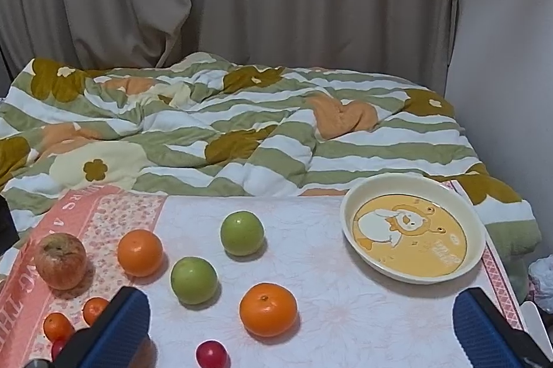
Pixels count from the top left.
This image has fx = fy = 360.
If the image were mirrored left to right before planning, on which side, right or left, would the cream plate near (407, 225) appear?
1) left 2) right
1
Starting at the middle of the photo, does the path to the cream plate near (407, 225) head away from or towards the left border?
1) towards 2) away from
2
